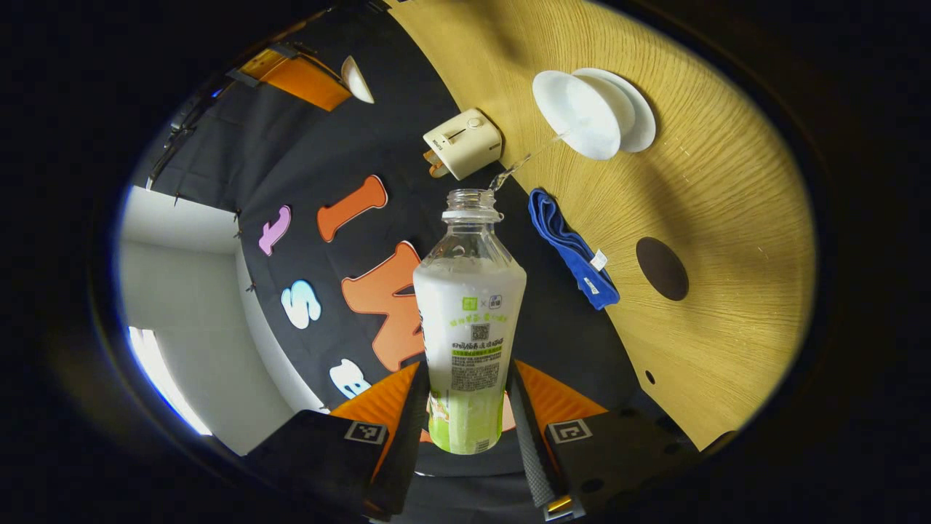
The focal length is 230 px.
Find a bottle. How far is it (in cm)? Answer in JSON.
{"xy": [470, 277], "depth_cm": 9.3}
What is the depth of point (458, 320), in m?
0.097
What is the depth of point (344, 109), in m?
0.562
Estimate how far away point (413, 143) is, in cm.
66.0
